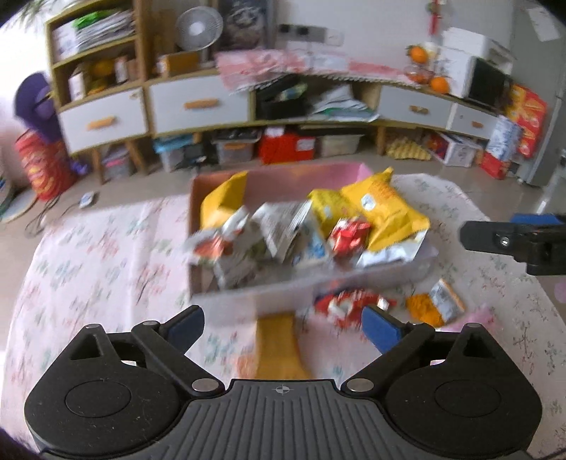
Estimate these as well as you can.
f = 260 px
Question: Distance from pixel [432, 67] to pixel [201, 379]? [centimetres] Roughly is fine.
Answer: 163 centimetres

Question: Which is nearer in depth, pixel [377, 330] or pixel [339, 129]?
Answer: pixel [377, 330]

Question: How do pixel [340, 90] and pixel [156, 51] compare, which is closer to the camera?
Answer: pixel [156, 51]

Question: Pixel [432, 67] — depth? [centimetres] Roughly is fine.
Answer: 103 centimetres

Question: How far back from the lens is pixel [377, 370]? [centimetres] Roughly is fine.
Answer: 7 centimetres

